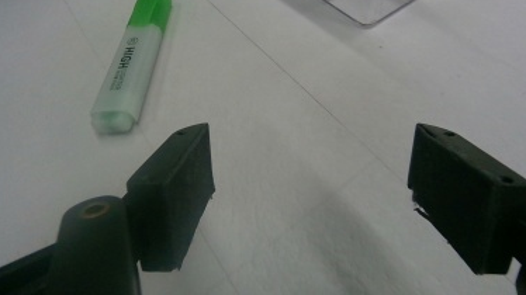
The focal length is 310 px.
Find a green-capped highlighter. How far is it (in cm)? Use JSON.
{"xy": [121, 96], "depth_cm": 17.6}
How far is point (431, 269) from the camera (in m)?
0.134
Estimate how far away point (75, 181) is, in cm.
16.3
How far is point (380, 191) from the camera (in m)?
0.153
